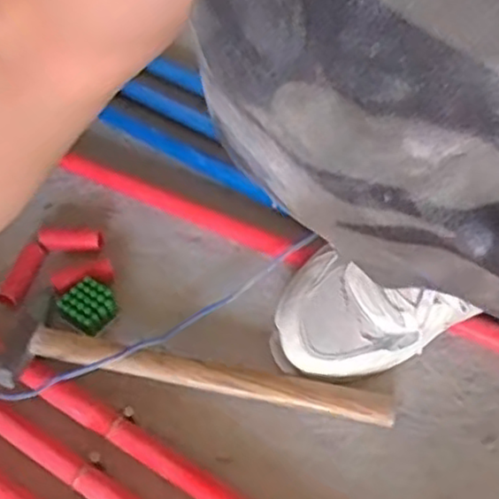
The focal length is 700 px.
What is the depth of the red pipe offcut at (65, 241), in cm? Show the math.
Edge pixels: (35, 240), (103, 240)
Real size ≈ 6.1 cm
Size in pixels = 103 - 35 = 68 px
Depth = focal length · real size / size in pixels = 700 · 6.1 / 68 = 62.8 cm
